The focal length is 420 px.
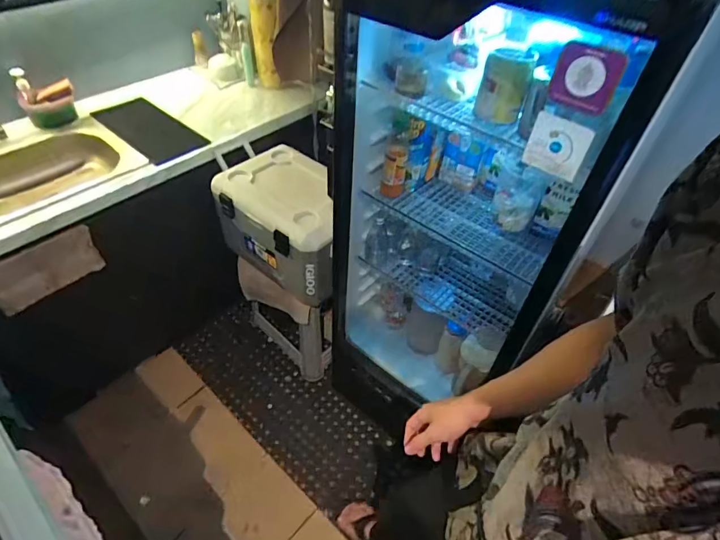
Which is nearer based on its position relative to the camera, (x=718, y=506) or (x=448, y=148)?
(x=718, y=506)

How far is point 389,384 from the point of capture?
54.19 inches

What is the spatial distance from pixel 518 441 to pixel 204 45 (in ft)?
5.952

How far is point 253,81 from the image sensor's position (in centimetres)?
171.3

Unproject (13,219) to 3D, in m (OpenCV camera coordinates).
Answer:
(-0.921, -0.135, 1.124)

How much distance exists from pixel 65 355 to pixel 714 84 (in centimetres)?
184.2

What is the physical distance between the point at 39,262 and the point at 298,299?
0.708 meters

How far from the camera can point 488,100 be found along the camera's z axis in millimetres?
727

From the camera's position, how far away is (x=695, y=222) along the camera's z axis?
25.0 cm

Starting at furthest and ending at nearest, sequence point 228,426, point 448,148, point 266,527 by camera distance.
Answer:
point 228,426
point 266,527
point 448,148

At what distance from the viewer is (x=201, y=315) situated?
177.7 centimetres

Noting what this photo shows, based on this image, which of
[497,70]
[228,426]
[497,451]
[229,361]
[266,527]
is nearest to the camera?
[497,451]

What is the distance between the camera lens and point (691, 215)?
25.3cm

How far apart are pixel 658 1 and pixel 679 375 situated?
43.2cm

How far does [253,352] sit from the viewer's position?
1.729 meters

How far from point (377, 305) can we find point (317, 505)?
0.667 meters

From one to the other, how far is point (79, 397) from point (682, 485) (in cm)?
179.6

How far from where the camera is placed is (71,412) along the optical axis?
58.28 inches

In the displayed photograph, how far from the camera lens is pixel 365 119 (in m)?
0.925

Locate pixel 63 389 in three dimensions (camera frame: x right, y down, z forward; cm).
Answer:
(-104.0, 41.8, 148.3)

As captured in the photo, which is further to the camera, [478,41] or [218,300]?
[218,300]

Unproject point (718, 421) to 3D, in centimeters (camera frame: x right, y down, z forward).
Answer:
(18.2, 7.7, 21.5)

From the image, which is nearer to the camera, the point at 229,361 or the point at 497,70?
the point at 497,70
